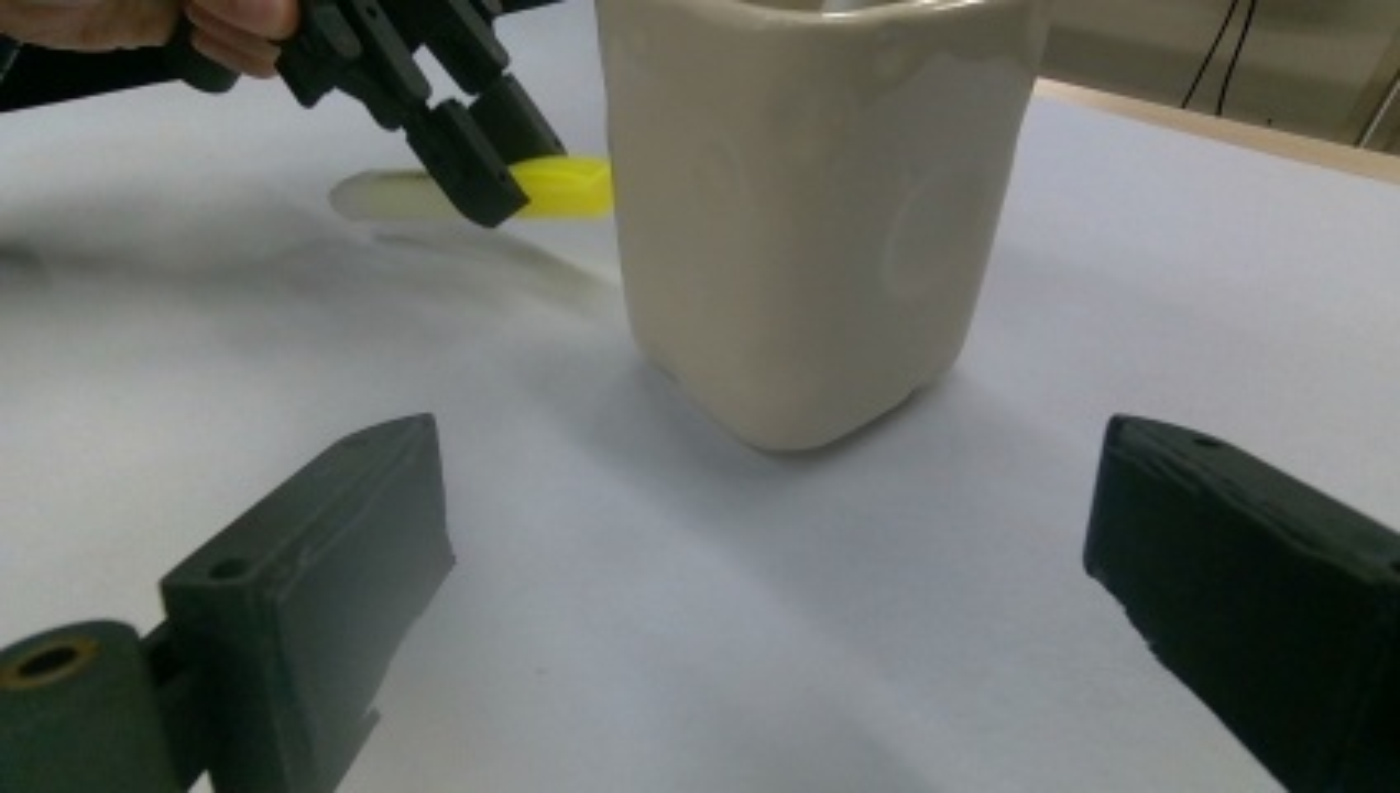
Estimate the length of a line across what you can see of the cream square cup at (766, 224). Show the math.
Real size ≈ 9.3 cm
Edge pixels: (619, 224), (995, 224)
Size in the image = 995 - 619 = 376 px
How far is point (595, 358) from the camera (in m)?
0.226
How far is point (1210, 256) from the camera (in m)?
0.263
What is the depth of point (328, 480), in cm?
7.5
